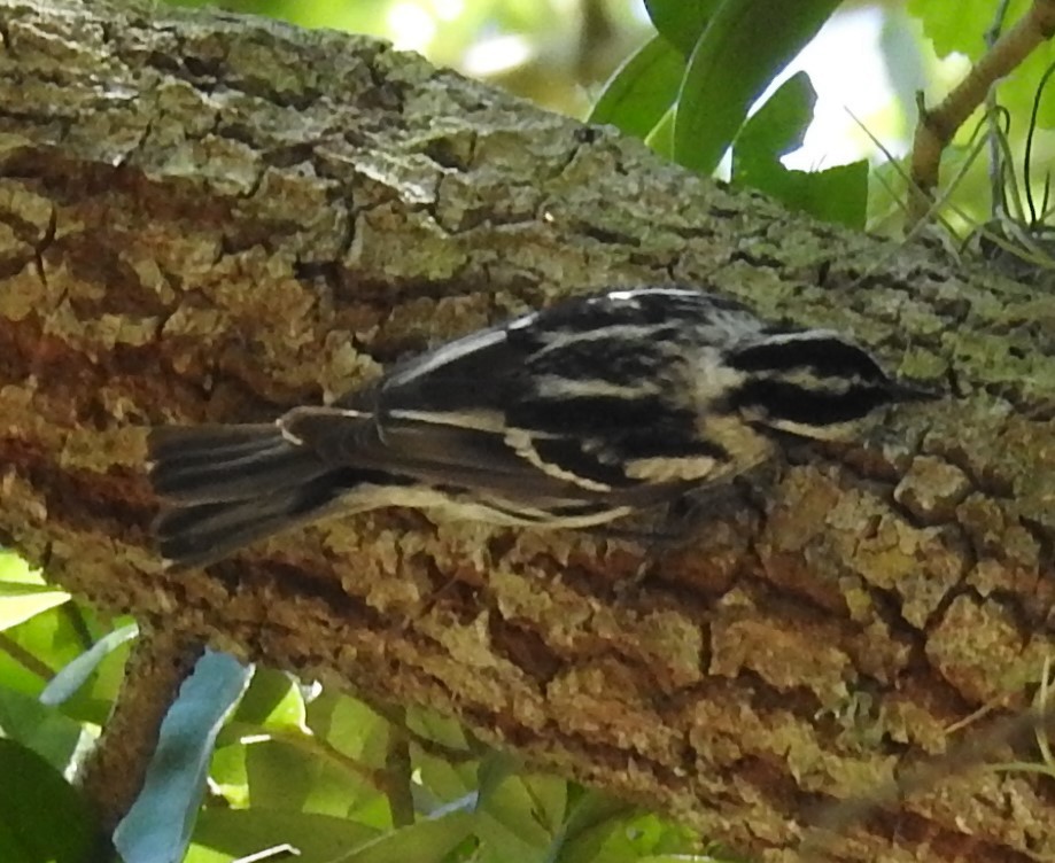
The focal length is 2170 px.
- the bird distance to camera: 12.7 in
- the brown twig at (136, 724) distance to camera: 14.6 in
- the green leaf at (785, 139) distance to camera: 15.1 in
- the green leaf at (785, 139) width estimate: 0.7 in
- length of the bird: 4.6 in
